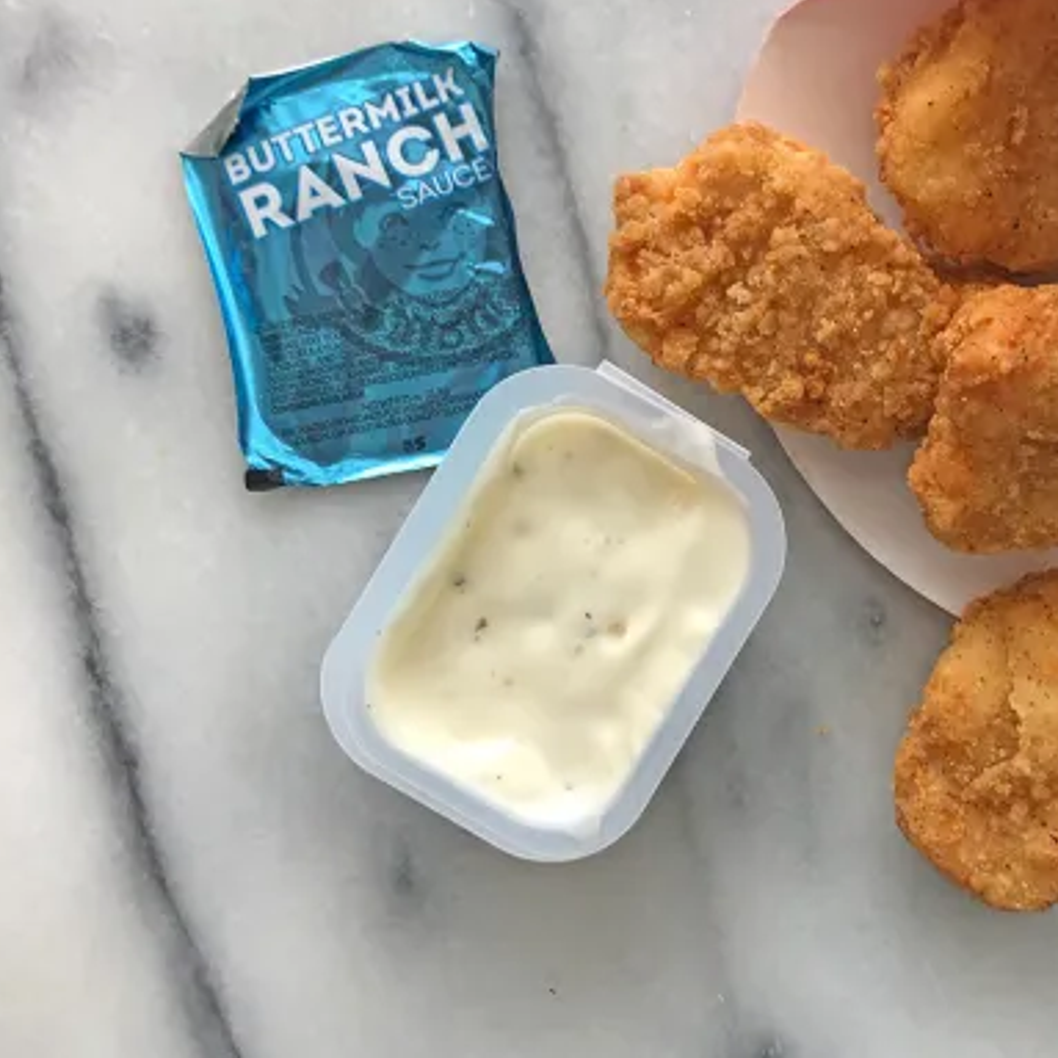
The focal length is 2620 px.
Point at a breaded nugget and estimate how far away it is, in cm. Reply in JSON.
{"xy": [1056, 67], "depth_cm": 33.1}
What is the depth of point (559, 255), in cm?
35.3
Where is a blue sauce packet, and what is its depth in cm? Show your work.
Location: (360, 258)
Edges: (349, 479), (366, 48)
Apparent size = √((366 − 349)² + (479 − 48)²) = 431 px
Actual size ≈ 5.8 cm
Distance = focal length × actual size / apparent size = 2620 × 5.8 / 431 = 35.3 cm
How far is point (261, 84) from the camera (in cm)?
34.8
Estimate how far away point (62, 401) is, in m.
0.35
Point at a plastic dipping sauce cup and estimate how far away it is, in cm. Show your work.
Location: (553, 611)
Edges: (432, 805), (680, 412)
Apparent size = √((680 − 432)² + (805 − 412)²) = 465 px
Actual size ≈ 6.0 cm
Distance = focal length × actual size / apparent size = 2620 × 6.0 / 465 = 33.8 cm
